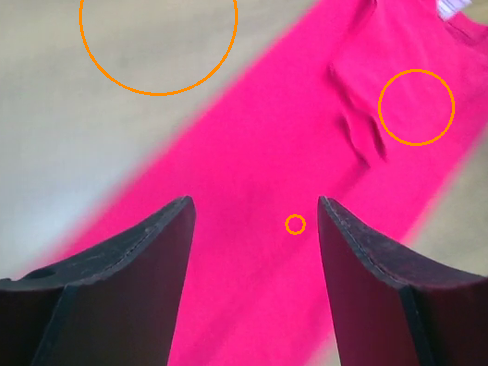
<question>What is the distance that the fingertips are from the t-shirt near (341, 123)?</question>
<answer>From the end effector fingertips to the t-shirt near (341, 123) it is 24.6 centimeters.</answer>
